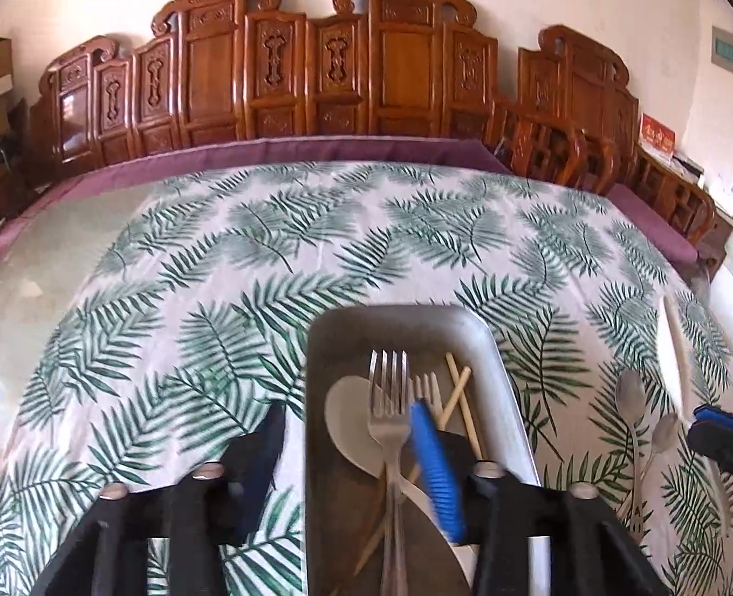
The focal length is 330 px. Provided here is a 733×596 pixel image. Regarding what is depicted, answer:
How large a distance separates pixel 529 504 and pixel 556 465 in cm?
17.7

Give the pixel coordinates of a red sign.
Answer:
[658,133]

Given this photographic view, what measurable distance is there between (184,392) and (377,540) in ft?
0.56

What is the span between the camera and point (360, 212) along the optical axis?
16.43 inches

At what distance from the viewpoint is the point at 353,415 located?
0.616ft

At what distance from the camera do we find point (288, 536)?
15.2cm

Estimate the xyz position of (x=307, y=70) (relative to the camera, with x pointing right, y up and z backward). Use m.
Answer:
(-0.190, 0.797, -0.943)

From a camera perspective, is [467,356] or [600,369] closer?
[467,356]

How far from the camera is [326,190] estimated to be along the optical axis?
1.524 feet

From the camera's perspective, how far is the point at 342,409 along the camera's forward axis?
18.7 centimetres

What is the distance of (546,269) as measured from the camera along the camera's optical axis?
0.36 m

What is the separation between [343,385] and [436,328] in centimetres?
7.9

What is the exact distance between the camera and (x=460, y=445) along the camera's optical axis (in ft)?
0.30

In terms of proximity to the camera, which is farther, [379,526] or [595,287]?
[595,287]

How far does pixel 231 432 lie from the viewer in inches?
7.79

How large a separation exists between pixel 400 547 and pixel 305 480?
7.8 centimetres

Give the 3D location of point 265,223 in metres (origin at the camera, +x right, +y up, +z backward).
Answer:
(-0.123, 0.093, -0.390)

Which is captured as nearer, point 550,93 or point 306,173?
point 306,173
